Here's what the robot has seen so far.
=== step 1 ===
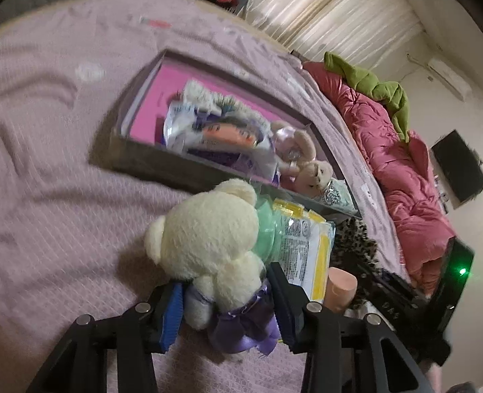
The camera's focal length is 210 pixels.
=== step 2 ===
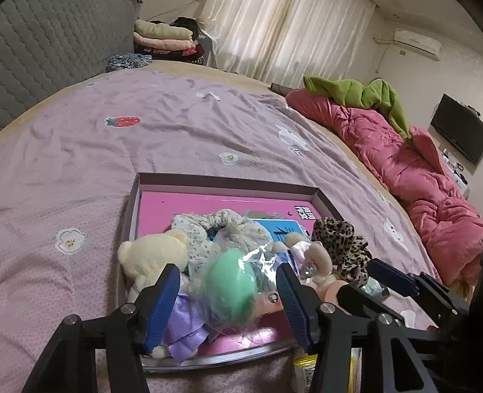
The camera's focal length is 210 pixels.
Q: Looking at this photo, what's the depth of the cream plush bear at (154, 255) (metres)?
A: Approximately 0.147 m
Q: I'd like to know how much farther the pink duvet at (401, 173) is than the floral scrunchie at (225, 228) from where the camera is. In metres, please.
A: Approximately 0.425 m
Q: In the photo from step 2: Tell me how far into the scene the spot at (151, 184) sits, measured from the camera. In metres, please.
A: Approximately 0.257 m
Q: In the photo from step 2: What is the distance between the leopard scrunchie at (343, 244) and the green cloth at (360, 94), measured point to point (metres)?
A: Approximately 1.012 m
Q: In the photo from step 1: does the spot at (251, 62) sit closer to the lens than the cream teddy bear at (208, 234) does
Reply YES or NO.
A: NO
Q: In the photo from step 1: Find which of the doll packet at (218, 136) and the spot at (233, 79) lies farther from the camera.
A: The spot at (233, 79)
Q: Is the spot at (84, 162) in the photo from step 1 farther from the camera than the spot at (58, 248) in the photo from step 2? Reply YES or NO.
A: NO
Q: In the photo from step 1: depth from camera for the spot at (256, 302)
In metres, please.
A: Approximately 0.093 m
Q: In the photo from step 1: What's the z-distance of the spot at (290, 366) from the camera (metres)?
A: Approximately 0.125 m
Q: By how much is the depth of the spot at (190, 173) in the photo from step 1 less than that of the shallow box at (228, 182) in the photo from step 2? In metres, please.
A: 0.161 m
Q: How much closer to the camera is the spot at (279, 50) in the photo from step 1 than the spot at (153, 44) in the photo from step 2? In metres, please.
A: 0.222 m
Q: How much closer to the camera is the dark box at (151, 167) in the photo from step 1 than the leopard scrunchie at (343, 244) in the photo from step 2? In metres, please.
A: 0.089 m
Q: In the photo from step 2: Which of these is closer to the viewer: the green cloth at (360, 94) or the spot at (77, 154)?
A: The spot at (77, 154)
